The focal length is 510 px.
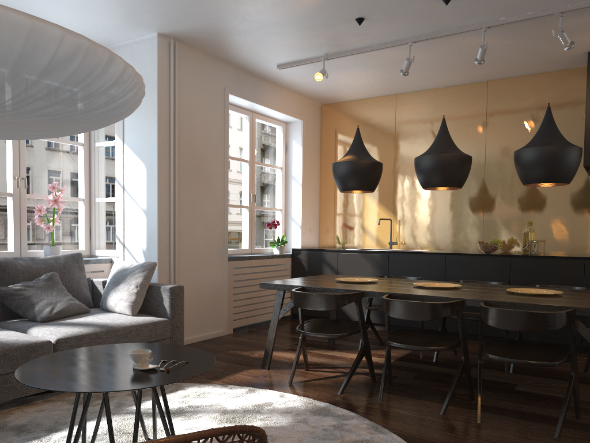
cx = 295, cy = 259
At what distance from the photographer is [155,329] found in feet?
12.4

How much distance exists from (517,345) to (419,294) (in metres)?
0.66

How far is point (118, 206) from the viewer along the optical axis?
477 cm

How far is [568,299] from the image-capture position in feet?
10.4

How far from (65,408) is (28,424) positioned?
0.91ft

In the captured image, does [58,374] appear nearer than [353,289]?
Yes

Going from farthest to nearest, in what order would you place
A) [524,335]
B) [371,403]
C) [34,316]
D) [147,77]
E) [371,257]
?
[371,257], [524,335], [147,77], [34,316], [371,403]

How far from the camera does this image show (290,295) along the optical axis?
20.8ft

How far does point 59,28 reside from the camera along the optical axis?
143cm

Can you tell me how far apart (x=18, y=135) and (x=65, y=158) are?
52546mm

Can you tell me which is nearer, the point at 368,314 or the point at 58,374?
the point at 58,374

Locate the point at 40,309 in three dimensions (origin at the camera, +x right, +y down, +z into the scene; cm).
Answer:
(-177, 34, 354)

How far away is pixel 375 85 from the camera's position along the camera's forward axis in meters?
5.90

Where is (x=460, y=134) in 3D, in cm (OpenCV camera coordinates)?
(189, -143, 584)

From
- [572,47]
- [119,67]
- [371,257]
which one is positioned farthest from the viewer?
[371,257]

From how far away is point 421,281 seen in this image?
4304 millimetres

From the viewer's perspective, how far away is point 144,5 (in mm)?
3887

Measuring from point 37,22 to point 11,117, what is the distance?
484mm

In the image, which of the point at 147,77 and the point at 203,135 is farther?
the point at 203,135

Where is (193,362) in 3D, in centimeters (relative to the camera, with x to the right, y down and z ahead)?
(-46, 47, 233)

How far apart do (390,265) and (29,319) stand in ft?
11.7

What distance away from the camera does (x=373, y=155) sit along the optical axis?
643 cm

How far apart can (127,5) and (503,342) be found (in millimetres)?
3631
